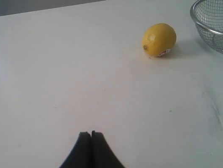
Operator question: how far should I jog the arm left/right and up/down to center on the lemon at x=159, y=40? Reply in plain English.
=> That's 0.123 m right and 0.029 m up.
What is the remaining forward travel for the fingers to reach the lemon at x=159, y=40? Reply in plain English.
=> 0.269 m in the pointing direction.
